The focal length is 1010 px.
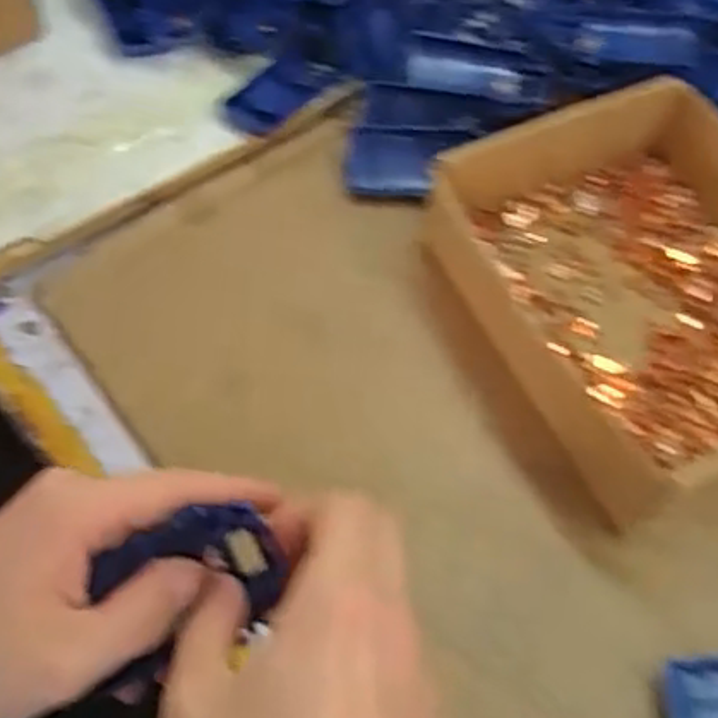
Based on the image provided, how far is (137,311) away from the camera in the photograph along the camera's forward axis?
0.579 meters

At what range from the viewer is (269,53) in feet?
2.172

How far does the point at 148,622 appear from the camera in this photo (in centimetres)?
35.8

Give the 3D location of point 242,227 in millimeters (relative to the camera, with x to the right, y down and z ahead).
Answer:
(-72, -82, 615)

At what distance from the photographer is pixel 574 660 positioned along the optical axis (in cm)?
49.8

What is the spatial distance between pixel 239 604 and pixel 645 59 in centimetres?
46.5

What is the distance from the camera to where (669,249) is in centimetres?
61.8

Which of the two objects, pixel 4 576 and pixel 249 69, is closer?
pixel 4 576

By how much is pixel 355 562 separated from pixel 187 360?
0.834ft

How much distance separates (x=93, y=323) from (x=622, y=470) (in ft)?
0.968

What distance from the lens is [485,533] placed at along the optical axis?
1.707 feet

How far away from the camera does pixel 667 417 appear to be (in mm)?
542

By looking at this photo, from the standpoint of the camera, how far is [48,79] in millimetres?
639

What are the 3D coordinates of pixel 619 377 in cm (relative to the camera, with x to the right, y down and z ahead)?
(14.4, 0.8, 57.1)

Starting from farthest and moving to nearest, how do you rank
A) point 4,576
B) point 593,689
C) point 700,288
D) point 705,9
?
1. point 705,9
2. point 700,288
3. point 593,689
4. point 4,576

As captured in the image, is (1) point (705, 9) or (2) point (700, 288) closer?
(2) point (700, 288)

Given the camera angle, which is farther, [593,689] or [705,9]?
[705,9]

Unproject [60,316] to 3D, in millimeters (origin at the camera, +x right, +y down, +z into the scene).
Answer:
(-170, -26, 573)

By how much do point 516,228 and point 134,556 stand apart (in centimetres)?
34.1

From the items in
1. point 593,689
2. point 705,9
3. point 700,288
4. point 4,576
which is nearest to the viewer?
point 4,576

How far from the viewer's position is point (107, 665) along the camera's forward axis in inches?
13.67

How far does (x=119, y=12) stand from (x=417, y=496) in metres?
0.384

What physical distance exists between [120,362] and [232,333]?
0.209 feet
